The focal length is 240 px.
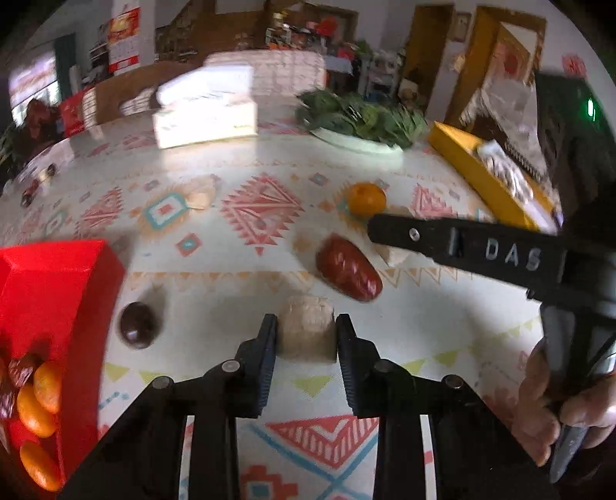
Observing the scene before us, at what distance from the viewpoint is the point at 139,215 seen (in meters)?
0.174

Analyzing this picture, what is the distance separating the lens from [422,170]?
0.930 feet

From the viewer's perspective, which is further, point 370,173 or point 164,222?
point 370,173

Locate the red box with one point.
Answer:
(57, 284)

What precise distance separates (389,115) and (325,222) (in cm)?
19.2

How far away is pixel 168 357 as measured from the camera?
110mm

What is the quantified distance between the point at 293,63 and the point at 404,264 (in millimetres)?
754

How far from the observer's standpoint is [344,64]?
6.057 ft

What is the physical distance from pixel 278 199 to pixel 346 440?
0.612ft

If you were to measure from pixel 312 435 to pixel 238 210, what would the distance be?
0.170m

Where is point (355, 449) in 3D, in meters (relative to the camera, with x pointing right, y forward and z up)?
(0.025, 0.091, -0.098)

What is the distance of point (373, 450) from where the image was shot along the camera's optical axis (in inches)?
3.55

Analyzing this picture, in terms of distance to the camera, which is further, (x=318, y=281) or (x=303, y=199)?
(x=303, y=199)

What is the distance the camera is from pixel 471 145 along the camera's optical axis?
1.232ft

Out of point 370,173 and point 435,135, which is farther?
point 435,135

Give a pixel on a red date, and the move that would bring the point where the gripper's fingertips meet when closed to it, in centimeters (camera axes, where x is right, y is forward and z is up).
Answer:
[348, 267], offset (2.3, -0.1, 3.0)

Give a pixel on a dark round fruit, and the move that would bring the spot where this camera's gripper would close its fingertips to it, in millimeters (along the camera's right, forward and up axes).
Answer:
(137, 325), offset (-90, -32, 0)

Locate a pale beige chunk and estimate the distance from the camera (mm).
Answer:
(305,334), 107 mm

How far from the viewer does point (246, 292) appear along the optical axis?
0.468 ft

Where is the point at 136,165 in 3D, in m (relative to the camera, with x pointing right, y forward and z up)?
(-0.220, 0.229, 0.121)

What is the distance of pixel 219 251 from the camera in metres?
0.160
